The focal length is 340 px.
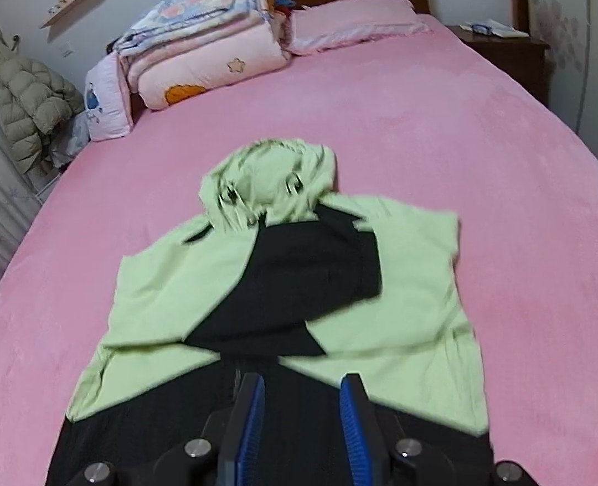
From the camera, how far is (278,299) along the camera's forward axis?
17.07 inches

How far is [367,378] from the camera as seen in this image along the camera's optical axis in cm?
33.0

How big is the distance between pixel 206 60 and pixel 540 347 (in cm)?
136.1

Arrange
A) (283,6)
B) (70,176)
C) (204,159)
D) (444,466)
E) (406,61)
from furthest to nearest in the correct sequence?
1. (283,6)
2. (70,176)
3. (406,61)
4. (204,159)
5. (444,466)

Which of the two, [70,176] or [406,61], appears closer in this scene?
[406,61]

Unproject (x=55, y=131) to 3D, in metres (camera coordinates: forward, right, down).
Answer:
(1.544, -1.412, -0.720)

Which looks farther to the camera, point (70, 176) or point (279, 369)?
point (70, 176)

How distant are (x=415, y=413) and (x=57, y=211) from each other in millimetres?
1230

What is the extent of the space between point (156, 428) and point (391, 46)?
1400mm

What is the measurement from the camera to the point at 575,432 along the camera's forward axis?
0.696 feet

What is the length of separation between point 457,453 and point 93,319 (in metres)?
0.613

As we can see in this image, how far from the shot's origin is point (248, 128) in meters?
0.883

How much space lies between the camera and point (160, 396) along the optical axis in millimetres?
370

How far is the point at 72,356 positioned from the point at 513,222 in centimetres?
76.2

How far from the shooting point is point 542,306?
32.3cm

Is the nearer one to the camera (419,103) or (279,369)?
(279,369)

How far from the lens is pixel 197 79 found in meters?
1.215

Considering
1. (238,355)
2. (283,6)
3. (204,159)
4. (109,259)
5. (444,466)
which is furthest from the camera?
(283,6)

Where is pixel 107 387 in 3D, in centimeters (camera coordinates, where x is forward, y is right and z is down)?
(39.6, -27.7, 19.7)

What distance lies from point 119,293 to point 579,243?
0.743 m

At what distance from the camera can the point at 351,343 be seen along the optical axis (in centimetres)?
36.6

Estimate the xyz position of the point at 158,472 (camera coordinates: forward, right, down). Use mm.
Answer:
(60, -33, 52)

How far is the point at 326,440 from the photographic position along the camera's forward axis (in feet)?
0.948
